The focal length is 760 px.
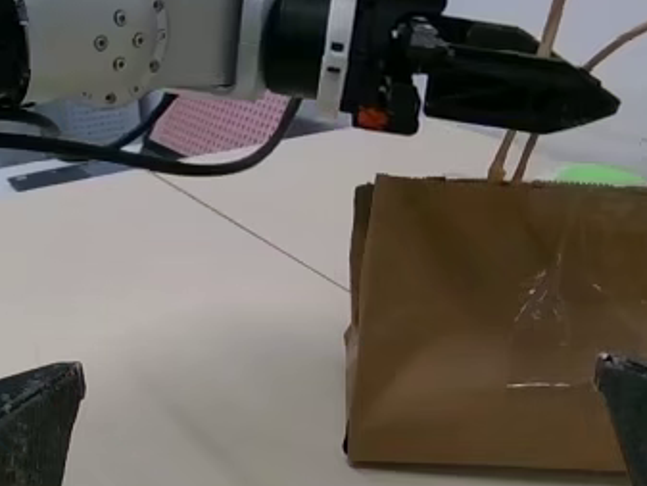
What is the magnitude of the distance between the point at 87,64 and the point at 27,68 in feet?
0.08

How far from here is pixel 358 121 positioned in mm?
348

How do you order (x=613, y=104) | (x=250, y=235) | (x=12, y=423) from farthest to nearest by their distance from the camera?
(x=250, y=235)
(x=613, y=104)
(x=12, y=423)

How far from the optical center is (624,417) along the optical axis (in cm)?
9.8

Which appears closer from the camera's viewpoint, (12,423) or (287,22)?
(12,423)

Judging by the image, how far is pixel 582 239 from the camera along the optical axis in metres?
0.35

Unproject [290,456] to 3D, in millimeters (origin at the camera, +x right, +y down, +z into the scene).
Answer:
(-16, 104, 362)

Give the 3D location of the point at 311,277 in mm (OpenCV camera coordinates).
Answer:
(-9, 26, 542)

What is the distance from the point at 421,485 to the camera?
13.67 inches

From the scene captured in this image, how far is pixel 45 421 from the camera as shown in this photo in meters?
0.08

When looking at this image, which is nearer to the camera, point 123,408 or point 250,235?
point 123,408

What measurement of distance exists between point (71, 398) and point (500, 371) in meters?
0.28

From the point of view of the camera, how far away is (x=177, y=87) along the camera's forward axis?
13.32 inches

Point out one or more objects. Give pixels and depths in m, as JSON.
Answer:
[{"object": "bag", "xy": [582, 333], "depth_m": 0.352}]

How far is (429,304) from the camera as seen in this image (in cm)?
35.3

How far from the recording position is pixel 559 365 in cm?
34.8

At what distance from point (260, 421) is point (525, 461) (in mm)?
130

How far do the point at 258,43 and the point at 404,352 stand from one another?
0.499ft
